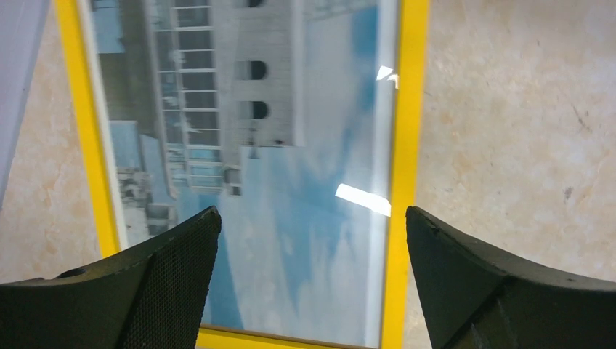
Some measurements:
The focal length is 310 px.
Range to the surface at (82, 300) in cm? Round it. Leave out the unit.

6

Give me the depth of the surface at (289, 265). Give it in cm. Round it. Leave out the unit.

35

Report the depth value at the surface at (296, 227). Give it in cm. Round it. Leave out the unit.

34

